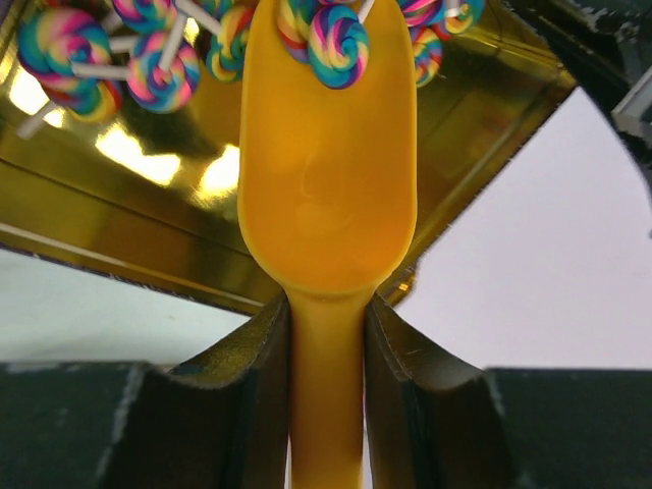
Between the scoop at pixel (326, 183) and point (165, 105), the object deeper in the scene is point (165, 105).
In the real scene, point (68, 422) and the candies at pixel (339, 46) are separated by eleven centimetres, point to point.
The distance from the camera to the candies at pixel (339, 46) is eleven centimetres.
